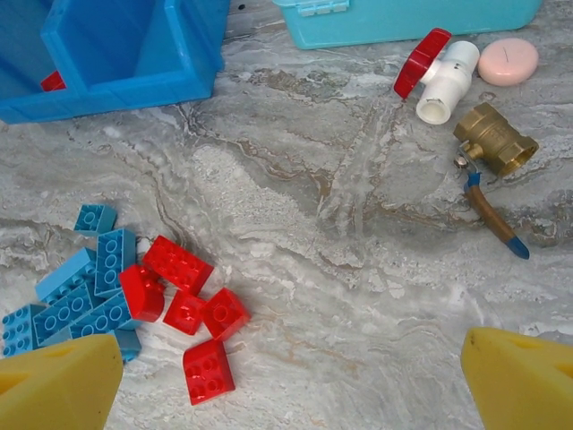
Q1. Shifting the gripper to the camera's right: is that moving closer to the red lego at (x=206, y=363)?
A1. no

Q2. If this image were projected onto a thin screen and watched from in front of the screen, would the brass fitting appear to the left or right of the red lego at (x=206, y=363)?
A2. right

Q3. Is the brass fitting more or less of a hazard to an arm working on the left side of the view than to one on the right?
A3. less

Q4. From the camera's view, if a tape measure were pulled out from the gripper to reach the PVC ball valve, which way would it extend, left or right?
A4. right

